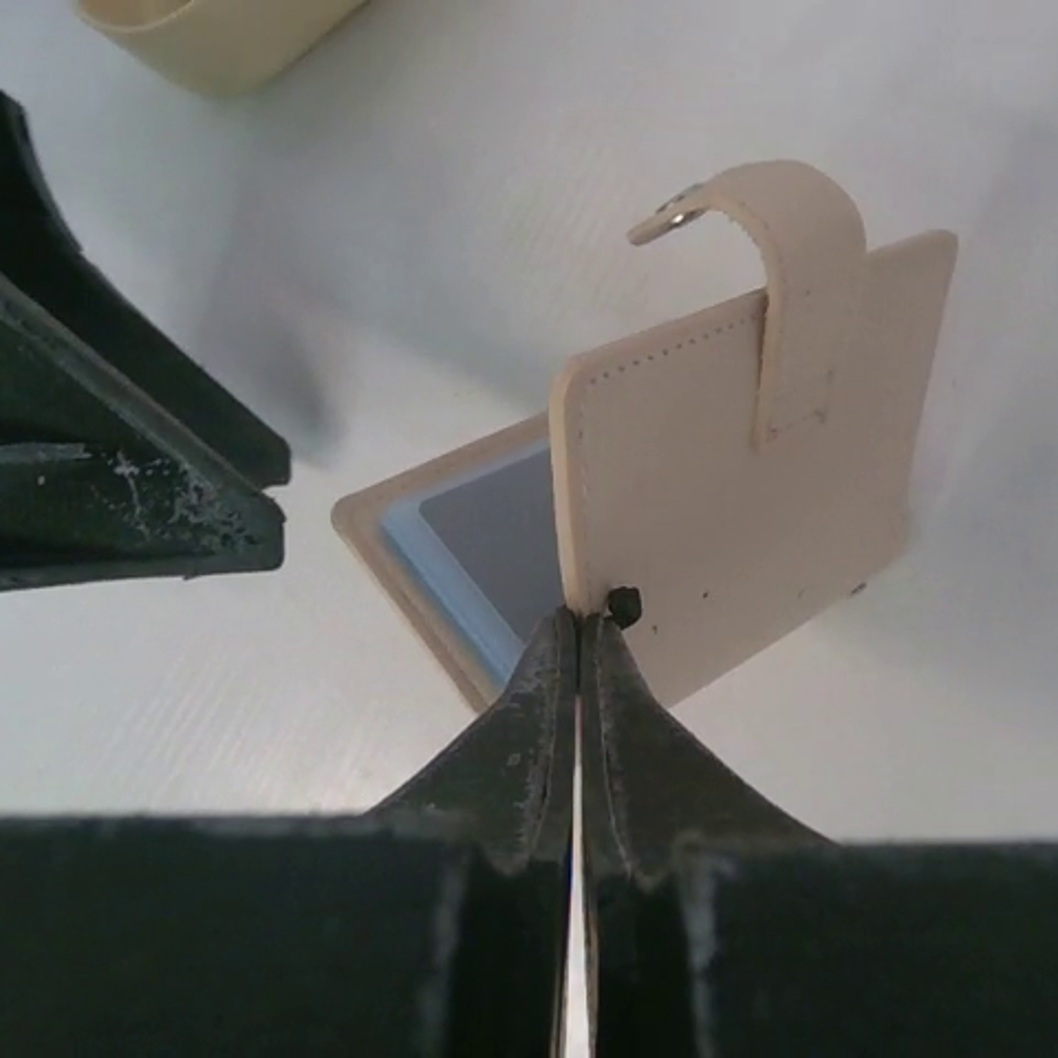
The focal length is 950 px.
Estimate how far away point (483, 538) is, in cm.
18.9
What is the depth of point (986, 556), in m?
0.222
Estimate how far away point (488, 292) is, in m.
0.273
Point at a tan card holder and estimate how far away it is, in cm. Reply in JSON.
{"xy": [735, 419], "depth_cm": 14.5}
